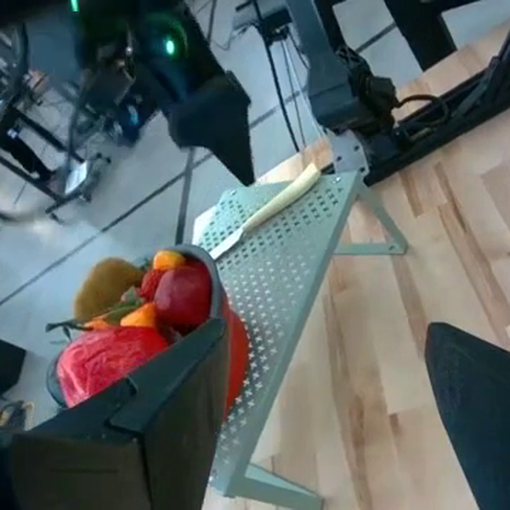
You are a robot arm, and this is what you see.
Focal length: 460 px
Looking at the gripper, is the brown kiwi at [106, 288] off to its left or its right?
Left

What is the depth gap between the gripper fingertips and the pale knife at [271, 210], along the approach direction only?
16.0 in

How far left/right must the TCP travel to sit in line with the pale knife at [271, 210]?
Left 1.2 in

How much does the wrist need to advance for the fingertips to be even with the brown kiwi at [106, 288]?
11.1 in

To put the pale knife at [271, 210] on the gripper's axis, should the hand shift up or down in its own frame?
Down

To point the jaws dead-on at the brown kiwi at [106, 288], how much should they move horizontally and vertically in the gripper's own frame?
Left 6.8 in, down 4.3 in

